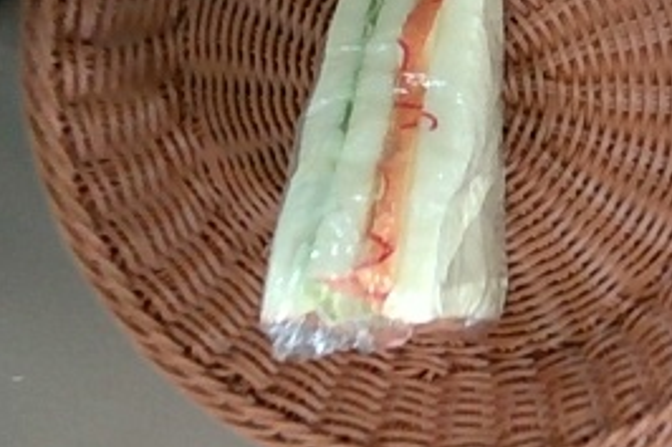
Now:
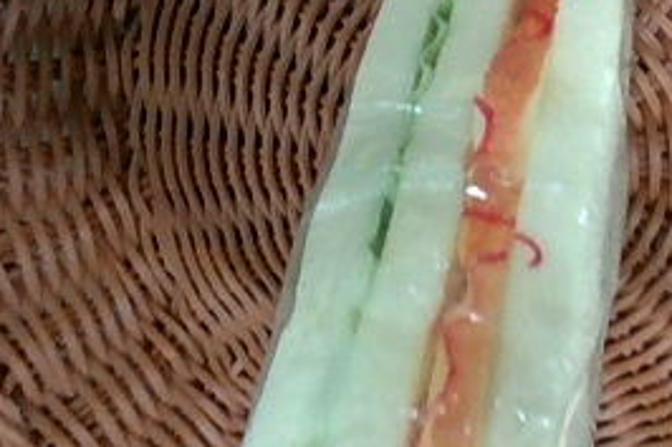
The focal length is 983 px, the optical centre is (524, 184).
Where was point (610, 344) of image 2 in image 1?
[512, 206]
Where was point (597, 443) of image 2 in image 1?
[511, 277]
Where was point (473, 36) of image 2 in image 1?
[397, 4]
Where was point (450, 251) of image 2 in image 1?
[385, 123]
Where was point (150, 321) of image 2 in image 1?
[205, 222]
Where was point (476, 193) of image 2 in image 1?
[399, 91]
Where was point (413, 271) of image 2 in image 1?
[364, 135]
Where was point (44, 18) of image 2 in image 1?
[127, 18]
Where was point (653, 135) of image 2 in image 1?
[524, 64]
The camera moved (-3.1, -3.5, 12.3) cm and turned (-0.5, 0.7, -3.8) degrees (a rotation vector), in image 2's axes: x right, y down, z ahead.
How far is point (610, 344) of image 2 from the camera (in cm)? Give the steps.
Same point in image 1: (512, 206)
Lens distortion: small
Corrected for the turn = (512, 206) rotated by (0.5, -0.7, 3.8) degrees = (499, 196)
Disparity in y = 196 − 344 = -148 px
Pixels from centre = 196 − 184 = 12 px
Depth = (focal length × move down − pixels from centre × move ahead) ÷ disparity = (983 × (-3.5) − 12 × 12.3) ÷ (-148) = (-3440.5 − 147.6) ÷ (-148) = -3588.1 ÷ (-148) = 24.2 cm
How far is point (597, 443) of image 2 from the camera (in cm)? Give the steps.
Same point in image 1: (511, 277)
Lens distortion: small
Corrected for the turn = (511, 277) rotated by (0.5, -0.7, 3.8) degrees = (493, 267)
Disparity in y = 267 − 443 = -176 px
Pixels from centre = 267 − 184 = 83 px
Depth = (focal length × move down − pixels from centre × move ahead) ÷ disparity = (983 × (-3.5) − 83 × 12.3) ÷ (-176) = (-3440.5 − 1020.9) ÷ (-176) = -4461.4 ÷ (-176) = 25.3 cm
